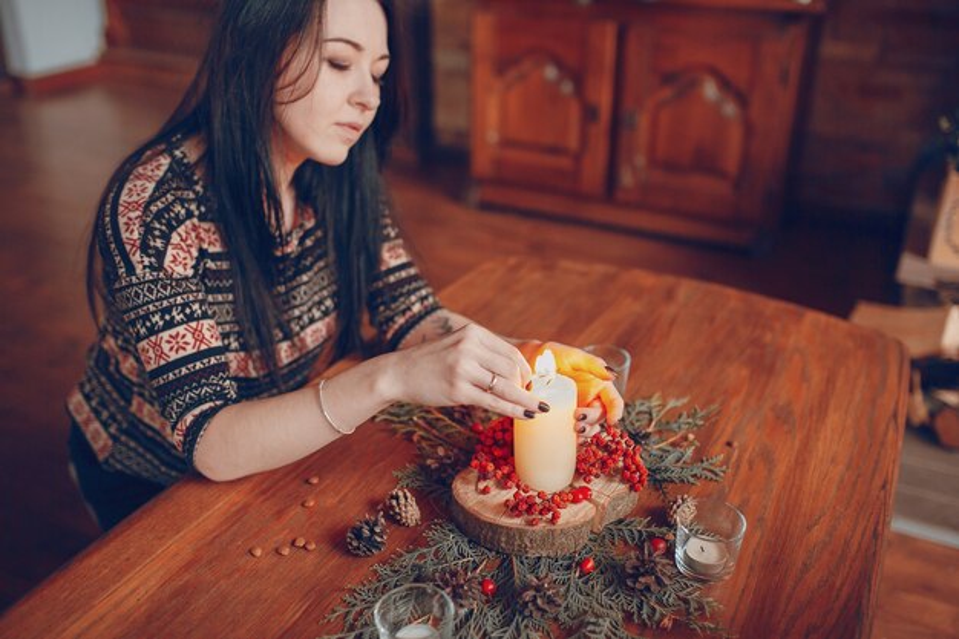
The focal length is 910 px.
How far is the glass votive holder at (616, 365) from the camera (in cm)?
120.4
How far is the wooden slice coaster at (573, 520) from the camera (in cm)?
94.9
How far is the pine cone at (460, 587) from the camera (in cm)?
87.8
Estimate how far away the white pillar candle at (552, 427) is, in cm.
97.2
